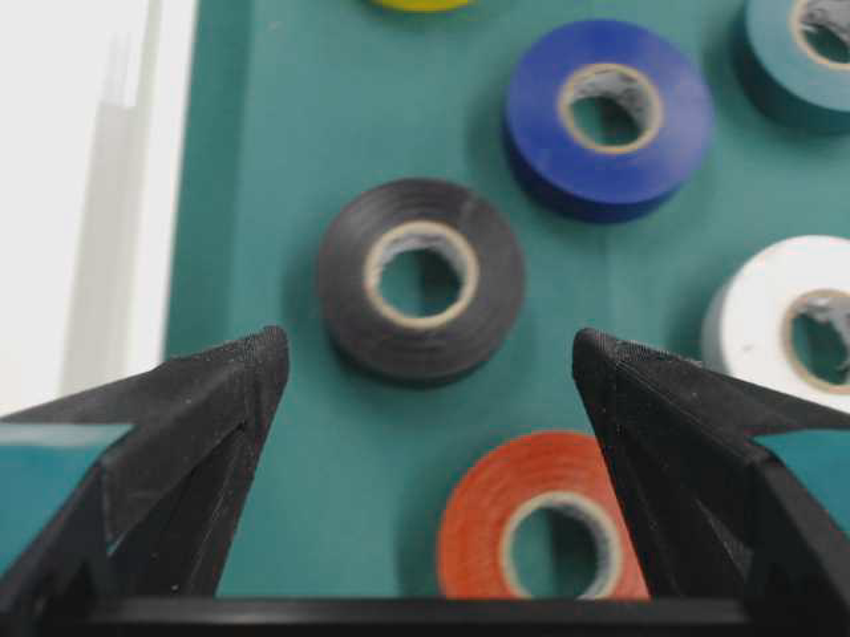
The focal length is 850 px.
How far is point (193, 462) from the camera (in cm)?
11.6
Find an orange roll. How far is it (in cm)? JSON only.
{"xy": [478, 530], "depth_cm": 25.9}
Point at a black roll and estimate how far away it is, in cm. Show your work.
Location: (351, 285)
Edges: (316, 281), (525, 281)
Apparent size = 525 - 316 = 209 px
True size ≈ 6.9 cm
Depth = focal length · true size / apparent size = 850 · 6.9 / 209 = 28.1 cm
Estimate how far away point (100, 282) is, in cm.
29.2
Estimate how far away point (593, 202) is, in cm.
29.6
